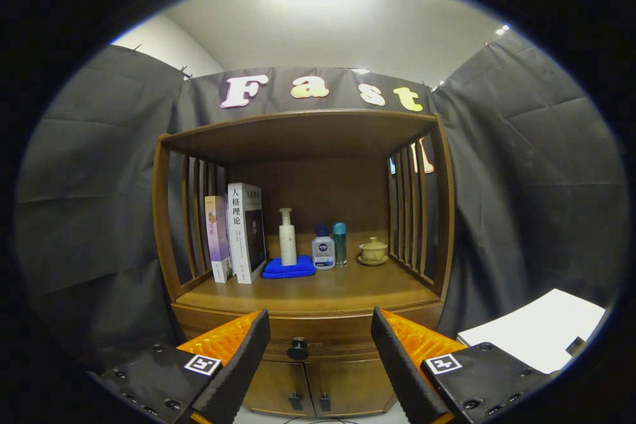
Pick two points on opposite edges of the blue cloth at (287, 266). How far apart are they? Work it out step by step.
Physical span ≈ 12.3 cm
Opposite edges: (265, 269), (312, 264)
Apparent span = sqrt((312 - 265)^2 + (269 - 264)^2) = 47 px
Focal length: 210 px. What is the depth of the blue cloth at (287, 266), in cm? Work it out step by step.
Depth = focal length * physical span / apparent span = 210 * 12.3 / 47 = 55.0 cm
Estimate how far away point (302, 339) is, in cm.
32.6
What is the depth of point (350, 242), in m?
0.679
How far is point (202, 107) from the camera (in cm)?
80.9
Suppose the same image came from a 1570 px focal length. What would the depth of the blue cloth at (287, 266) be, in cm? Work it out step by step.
Depth = focal length * physical span / apparent span = 1570 * 12.3 / 47 = 410.9 cm
